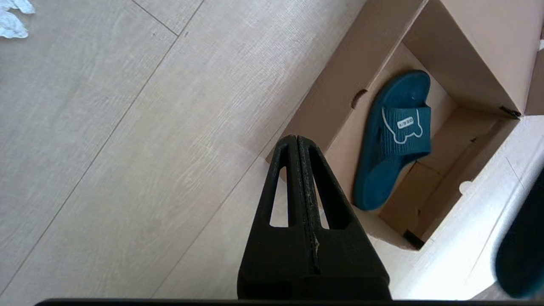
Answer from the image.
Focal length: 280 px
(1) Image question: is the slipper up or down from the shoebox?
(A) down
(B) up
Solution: A
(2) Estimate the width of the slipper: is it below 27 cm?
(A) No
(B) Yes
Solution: B
